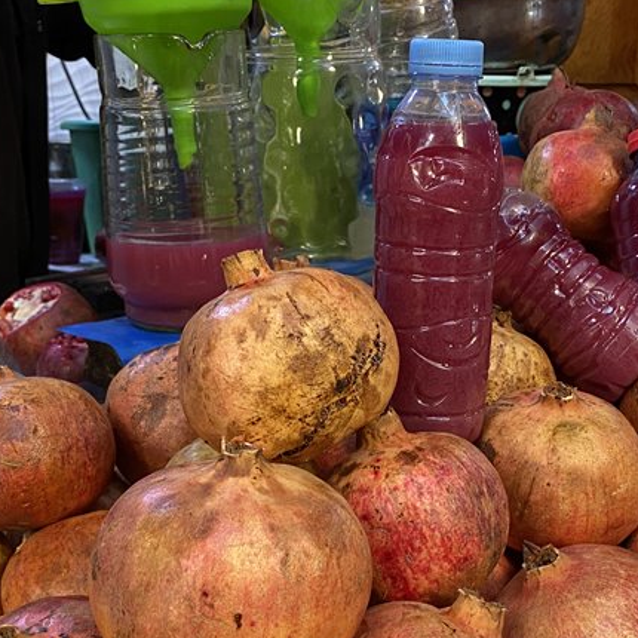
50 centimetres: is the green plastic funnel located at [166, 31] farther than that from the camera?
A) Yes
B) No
A
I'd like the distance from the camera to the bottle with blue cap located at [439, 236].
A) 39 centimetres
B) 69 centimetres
B
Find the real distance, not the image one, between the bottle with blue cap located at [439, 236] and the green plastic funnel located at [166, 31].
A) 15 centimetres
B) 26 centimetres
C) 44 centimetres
B
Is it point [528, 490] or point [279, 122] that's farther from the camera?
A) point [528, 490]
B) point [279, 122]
B
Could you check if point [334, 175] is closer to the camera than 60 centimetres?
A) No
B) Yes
A
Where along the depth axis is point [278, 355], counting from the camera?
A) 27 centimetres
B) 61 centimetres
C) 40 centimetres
B
